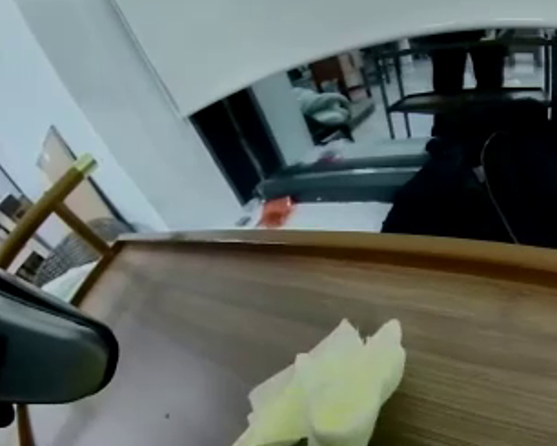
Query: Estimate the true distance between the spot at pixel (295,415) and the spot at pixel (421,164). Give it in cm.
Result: 72
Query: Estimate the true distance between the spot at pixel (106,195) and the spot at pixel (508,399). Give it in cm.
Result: 115
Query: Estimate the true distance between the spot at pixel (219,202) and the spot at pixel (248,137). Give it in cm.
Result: 25
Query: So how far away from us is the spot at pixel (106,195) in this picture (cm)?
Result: 96
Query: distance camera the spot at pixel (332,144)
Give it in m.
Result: 1.20
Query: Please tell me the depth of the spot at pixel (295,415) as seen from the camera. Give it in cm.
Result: 10
